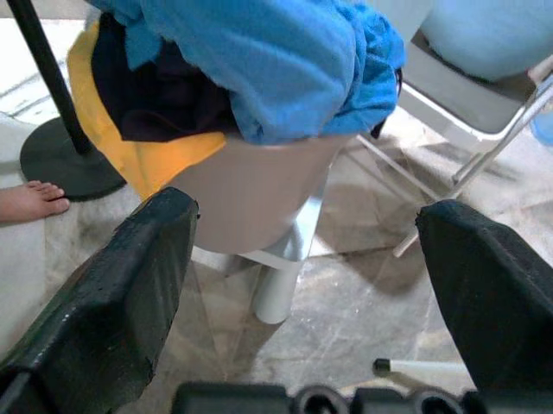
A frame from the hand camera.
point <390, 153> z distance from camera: 1.174 metres
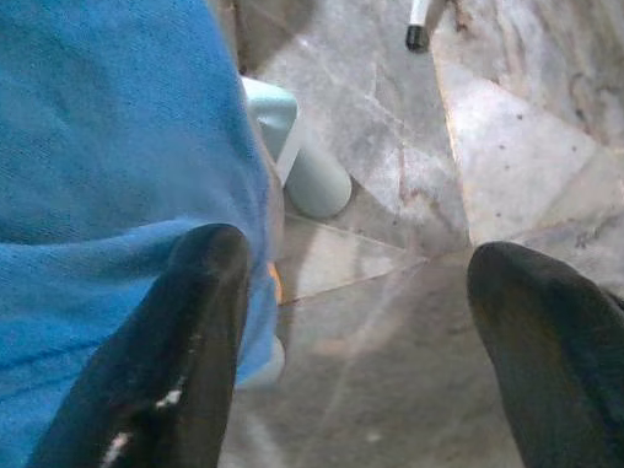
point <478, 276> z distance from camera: 0.100 metres
